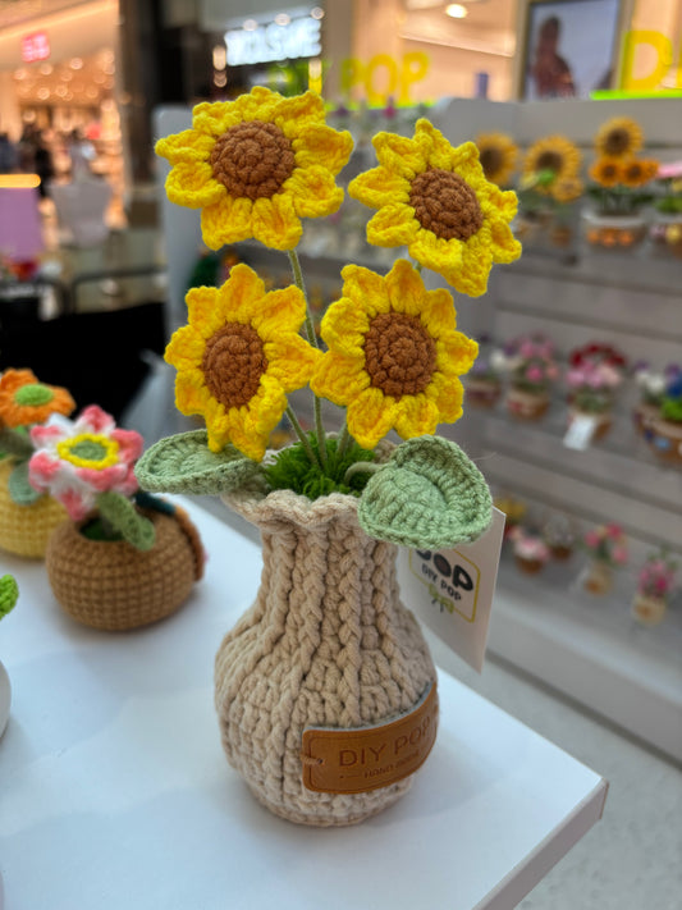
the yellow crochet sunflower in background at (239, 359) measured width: 6 centimetres
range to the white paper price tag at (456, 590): 37 centimetres
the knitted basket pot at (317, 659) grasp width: 8 centimetres
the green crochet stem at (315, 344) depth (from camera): 33 centimetres
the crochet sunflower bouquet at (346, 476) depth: 34 centimetres
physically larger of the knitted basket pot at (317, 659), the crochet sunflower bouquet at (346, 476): the crochet sunflower bouquet
